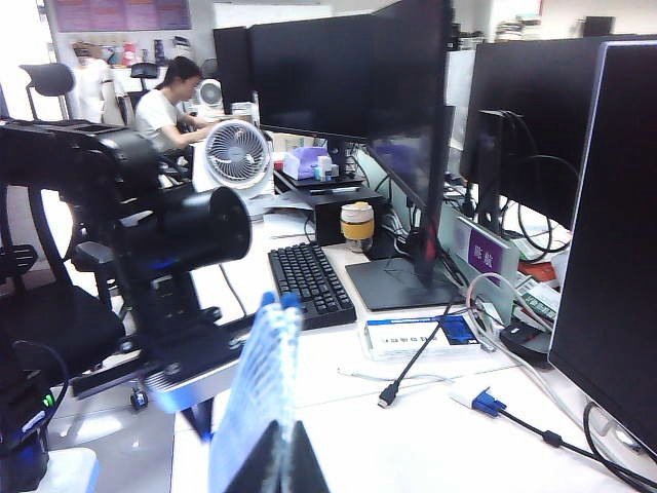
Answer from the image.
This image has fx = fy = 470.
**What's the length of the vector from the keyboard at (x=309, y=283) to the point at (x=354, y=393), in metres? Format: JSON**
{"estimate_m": 0.323}

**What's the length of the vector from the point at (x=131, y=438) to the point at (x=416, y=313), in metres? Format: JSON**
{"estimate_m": 1.242}

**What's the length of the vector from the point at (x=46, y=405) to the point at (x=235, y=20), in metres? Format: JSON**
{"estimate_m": 4.783}

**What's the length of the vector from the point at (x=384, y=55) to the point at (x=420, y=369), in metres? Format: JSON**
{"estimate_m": 0.680}

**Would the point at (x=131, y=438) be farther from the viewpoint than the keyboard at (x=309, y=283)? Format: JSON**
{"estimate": true}

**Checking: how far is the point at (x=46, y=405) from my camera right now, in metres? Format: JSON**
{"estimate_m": 0.549}

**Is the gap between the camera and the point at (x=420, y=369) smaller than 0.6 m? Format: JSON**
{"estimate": false}

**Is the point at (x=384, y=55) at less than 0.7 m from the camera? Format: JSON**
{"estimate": false}

